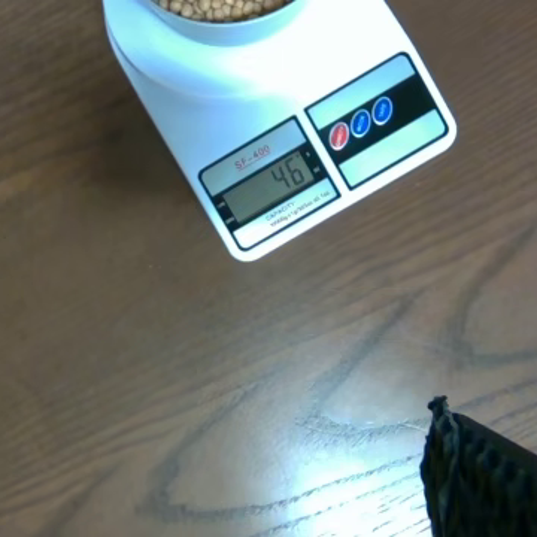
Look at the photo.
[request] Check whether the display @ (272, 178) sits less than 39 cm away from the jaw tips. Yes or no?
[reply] yes
